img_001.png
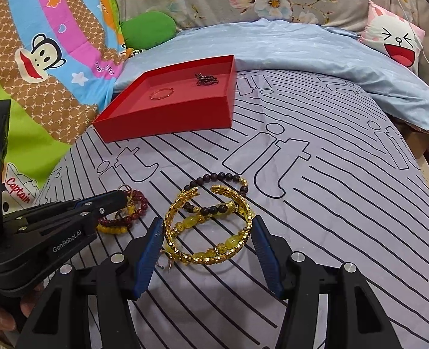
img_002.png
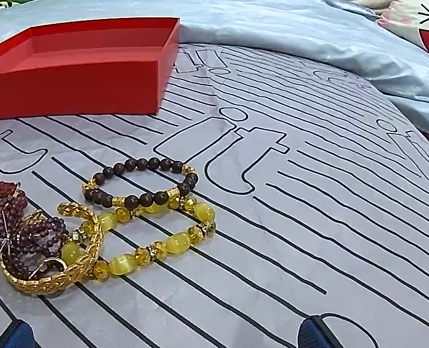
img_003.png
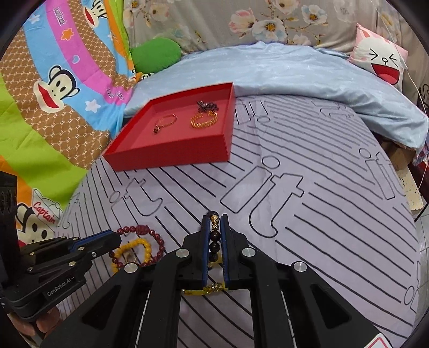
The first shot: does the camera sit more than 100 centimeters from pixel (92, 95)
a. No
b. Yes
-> a
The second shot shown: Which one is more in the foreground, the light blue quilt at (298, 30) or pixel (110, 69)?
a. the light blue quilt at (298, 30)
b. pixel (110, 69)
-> b
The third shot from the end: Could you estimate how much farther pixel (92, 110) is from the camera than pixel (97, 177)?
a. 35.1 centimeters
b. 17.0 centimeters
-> b
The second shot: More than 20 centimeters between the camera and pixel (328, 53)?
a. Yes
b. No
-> a
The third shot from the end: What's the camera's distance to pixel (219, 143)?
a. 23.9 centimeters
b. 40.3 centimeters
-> a
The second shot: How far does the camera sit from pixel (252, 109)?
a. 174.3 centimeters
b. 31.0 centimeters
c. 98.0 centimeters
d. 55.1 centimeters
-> b
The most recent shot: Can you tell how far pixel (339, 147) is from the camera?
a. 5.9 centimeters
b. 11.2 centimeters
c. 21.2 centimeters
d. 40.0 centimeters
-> c
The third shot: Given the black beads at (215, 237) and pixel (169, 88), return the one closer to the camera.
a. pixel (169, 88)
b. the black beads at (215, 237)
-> b
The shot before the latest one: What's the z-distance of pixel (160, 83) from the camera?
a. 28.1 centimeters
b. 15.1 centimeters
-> a
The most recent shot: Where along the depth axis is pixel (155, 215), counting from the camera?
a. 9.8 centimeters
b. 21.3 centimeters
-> b
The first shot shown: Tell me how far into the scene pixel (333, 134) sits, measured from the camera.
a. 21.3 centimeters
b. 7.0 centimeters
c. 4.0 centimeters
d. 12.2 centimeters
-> a
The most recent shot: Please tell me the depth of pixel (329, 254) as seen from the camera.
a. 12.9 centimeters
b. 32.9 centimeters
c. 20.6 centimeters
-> a
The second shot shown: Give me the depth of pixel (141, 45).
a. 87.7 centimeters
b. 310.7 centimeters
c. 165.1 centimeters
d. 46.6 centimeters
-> d
